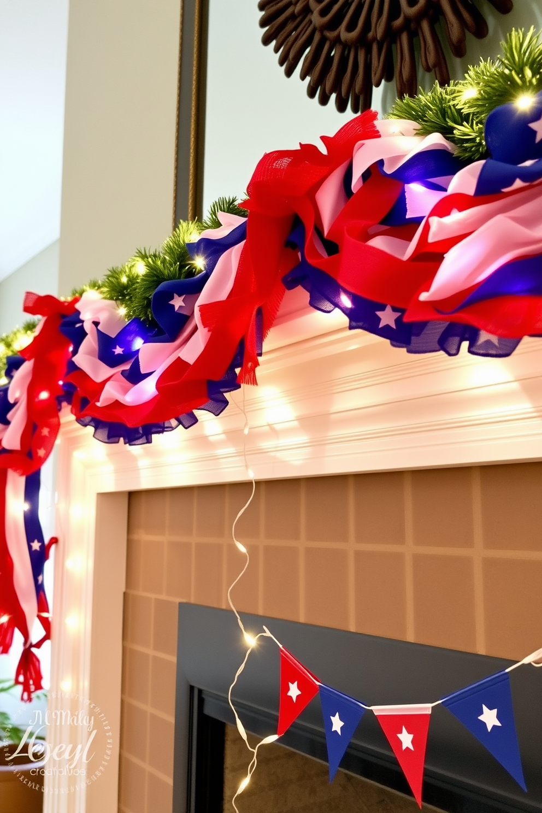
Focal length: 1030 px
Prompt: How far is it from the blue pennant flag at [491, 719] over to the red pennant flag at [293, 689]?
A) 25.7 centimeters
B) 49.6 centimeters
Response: A) 25.7 centimeters

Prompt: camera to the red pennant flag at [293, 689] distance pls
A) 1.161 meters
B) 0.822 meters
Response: A) 1.161 meters

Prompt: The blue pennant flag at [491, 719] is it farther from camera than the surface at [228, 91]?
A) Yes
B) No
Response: B) No

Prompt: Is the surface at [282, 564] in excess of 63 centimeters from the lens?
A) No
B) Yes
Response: B) Yes

